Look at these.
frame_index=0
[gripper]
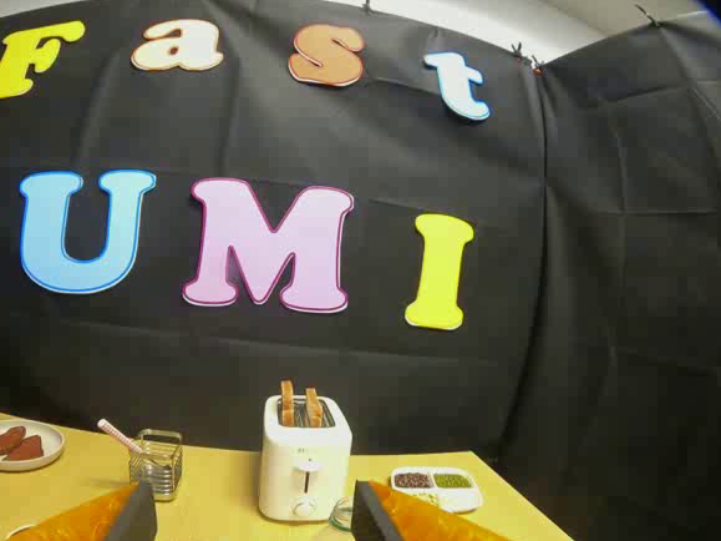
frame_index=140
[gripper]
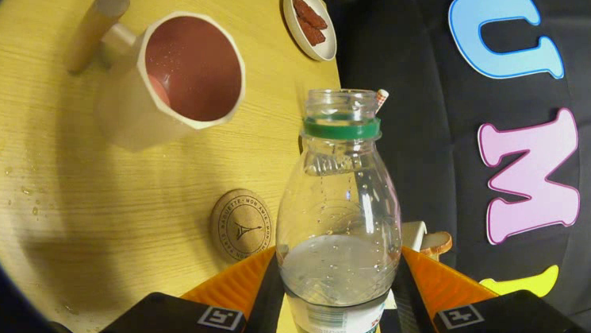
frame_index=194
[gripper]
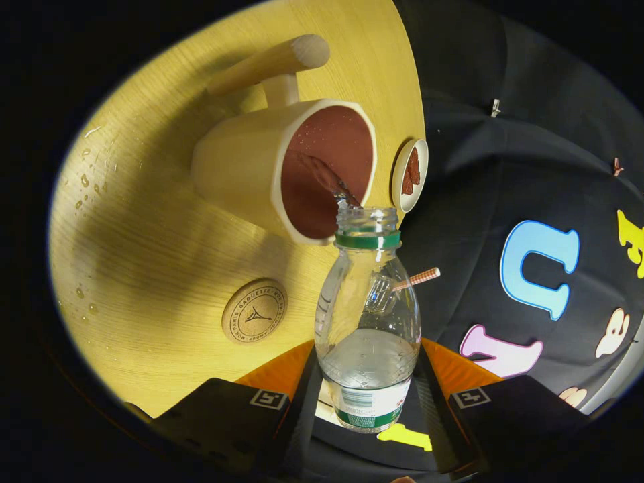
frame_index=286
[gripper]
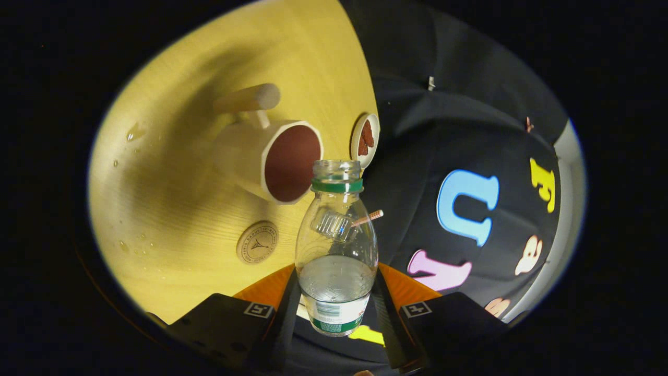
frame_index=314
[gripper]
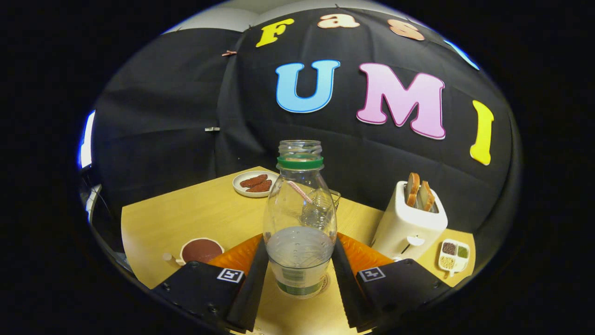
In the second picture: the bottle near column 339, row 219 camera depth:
102 millimetres
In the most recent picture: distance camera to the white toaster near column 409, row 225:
190 millimetres
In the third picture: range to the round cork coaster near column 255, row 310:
232 millimetres
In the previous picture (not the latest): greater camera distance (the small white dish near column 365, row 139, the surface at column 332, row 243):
The small white dish near column 365, row 139
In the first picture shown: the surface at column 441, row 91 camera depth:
981 millimetres
